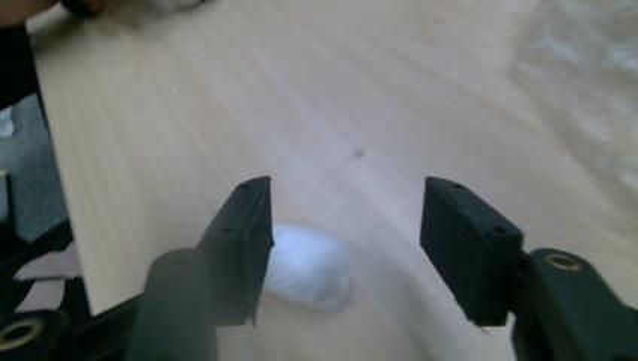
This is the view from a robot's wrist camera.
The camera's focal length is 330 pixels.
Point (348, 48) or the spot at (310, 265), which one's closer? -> The spot at (310, 265) is closer.
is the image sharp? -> No, it's fairly soft and blurry overall.
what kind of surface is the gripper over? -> It's over a pale tabletop with a light wood grain.
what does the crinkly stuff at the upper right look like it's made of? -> It looks like thin, see-through plastic.
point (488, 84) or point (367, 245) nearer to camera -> It's point (367, 245).
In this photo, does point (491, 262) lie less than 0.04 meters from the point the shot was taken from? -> No.
